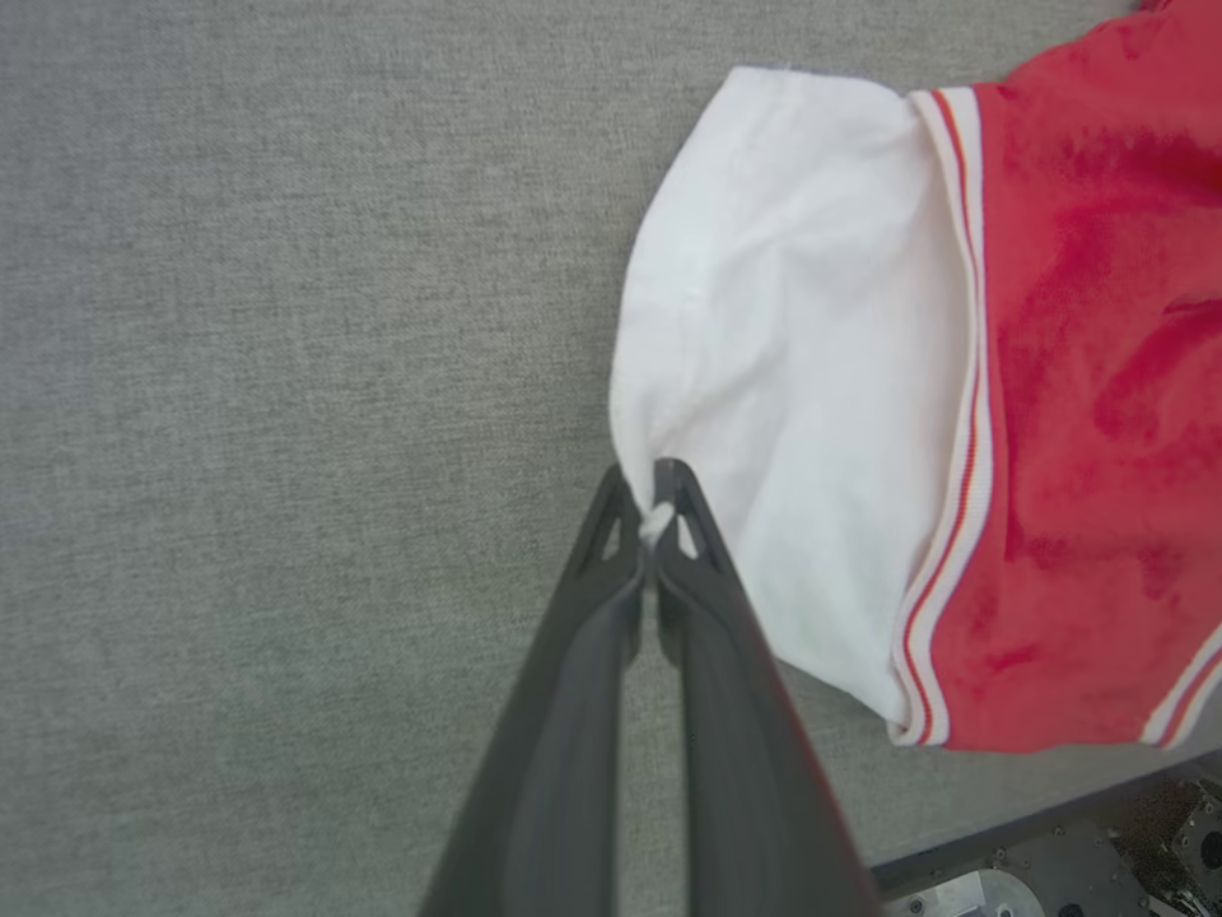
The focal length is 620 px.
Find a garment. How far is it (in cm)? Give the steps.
Pixel: (1029, 352)
Edge pixels: (1025, 65), (1025, 749)
Span in the image = 749 − 65 = 684 px
Physical span ≈ 18.2 cm
Distance from the camera = focal length × physical span ÷ span in the image = 620 × 18.2 ÷ 684 = 16.5 cm
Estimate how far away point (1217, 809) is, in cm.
38.1
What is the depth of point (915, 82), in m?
0.164
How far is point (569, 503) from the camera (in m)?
0.143
